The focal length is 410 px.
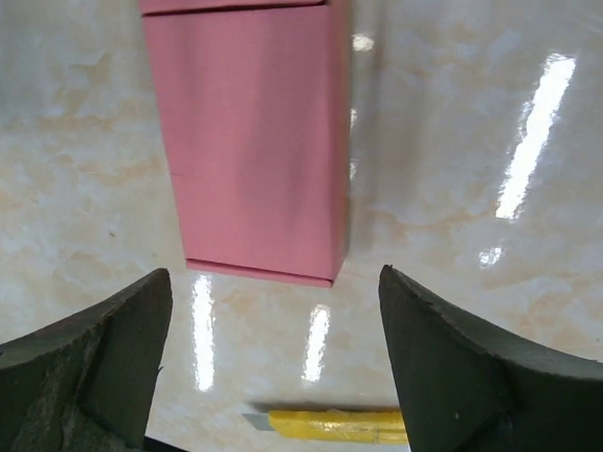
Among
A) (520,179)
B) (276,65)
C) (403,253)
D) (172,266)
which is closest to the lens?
(276,65)

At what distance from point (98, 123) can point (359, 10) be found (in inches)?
5.93

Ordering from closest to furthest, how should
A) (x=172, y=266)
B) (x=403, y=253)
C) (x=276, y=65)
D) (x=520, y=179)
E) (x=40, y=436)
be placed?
(x=40, y=436), (x=276, y=65), (x=520, y=179), (x=403, y=253), (x=172, y=266)

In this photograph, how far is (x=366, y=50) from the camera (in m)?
0.173

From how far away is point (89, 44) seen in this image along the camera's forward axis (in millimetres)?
202

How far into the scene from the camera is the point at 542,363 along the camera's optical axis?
0.068 metres

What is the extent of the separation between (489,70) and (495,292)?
0.108 metres

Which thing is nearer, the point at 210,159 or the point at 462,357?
the point at 462,357

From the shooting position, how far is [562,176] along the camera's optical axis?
0.581ft

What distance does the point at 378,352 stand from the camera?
24.6 centimetres

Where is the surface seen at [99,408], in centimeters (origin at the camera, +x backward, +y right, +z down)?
(-8.9, -4.4, 4.0)

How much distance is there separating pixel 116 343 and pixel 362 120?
138 mm

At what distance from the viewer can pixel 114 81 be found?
20.8 centimetres

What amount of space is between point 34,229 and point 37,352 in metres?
0.240

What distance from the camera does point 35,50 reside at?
21.1 centimetres

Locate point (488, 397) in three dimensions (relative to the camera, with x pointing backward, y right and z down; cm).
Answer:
(-7.0, 3.2, 2.9)

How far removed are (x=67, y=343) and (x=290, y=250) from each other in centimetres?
12.3

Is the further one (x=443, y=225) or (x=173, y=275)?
(x=173, y=275)

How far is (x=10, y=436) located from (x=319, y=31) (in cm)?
14.3

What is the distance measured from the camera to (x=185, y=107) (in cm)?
17.7

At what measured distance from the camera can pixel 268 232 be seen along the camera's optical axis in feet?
0.638

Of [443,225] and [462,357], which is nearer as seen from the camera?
[462,357]

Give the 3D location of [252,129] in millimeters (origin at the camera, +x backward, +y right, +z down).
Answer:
(-172, -21, -41)
